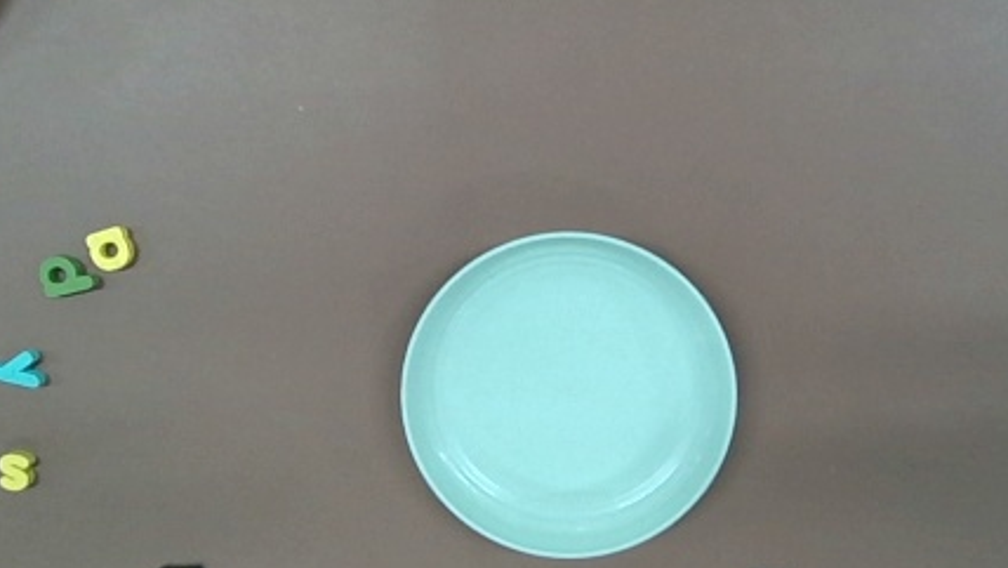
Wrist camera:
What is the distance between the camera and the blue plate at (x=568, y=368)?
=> The blue plate at (x=568, y=368) sits about 55.5 cm away.
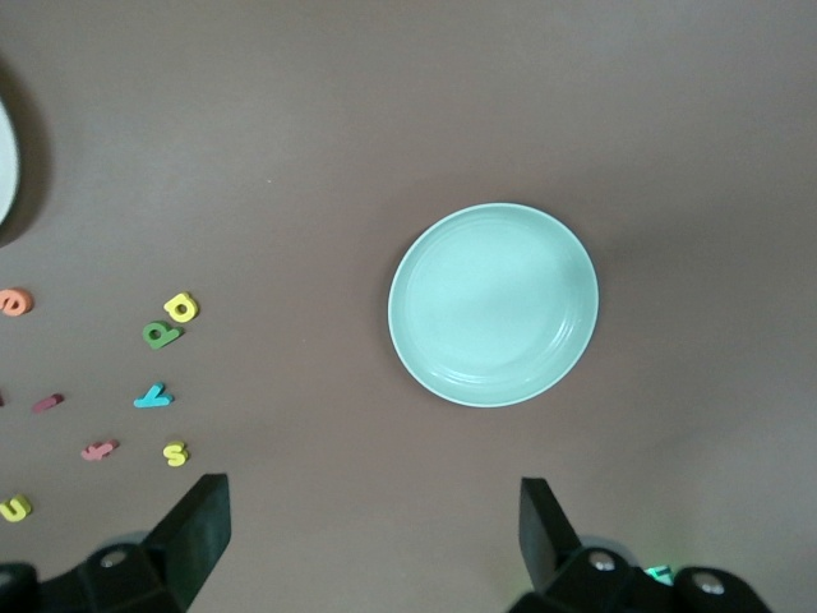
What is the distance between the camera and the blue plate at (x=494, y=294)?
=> The blue plate at (x=494, y=294) sits about 47.6 cm away.
